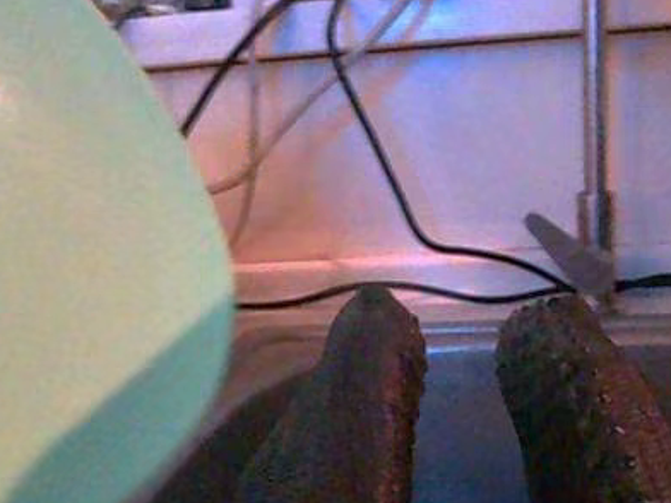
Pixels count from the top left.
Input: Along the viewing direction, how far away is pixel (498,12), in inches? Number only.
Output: 18.7
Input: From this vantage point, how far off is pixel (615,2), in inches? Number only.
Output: 17.8
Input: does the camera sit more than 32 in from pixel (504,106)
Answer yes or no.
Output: no
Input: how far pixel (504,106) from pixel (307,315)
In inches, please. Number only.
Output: 8.7
